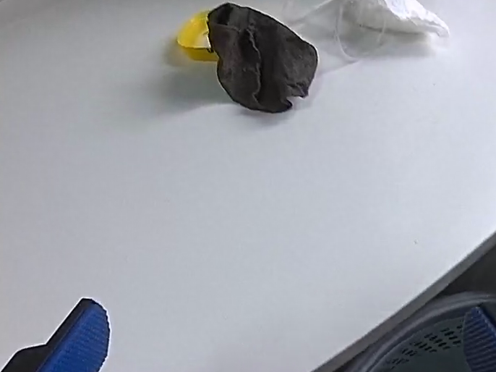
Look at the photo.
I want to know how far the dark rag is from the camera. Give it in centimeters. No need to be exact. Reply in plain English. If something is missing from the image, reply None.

Relative to the camera, the dark rag sits at a depth of 35 cm.

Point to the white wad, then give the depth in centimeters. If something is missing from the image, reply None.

395,14, 40 cm

